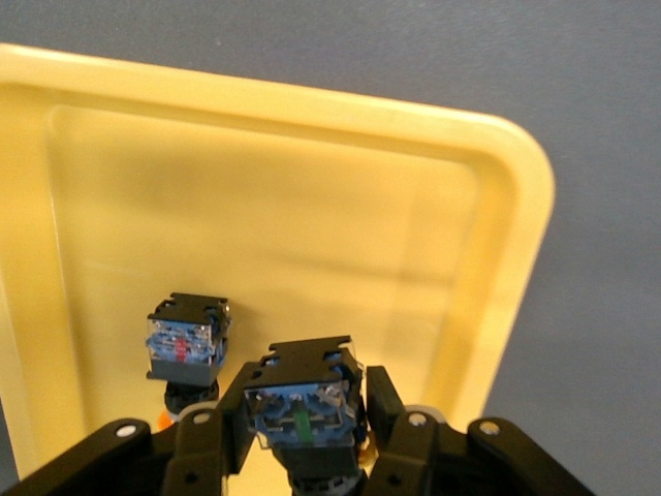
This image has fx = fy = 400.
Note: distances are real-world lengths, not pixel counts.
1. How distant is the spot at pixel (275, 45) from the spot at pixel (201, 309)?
13.6 cm
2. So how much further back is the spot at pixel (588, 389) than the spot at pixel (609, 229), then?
3.6 cm
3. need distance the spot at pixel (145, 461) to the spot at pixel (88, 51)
18.3 cm
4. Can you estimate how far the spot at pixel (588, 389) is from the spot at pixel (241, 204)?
23.2 cm
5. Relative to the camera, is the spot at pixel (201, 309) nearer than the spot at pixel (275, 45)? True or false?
false
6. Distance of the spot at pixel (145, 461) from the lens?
10.5 cm
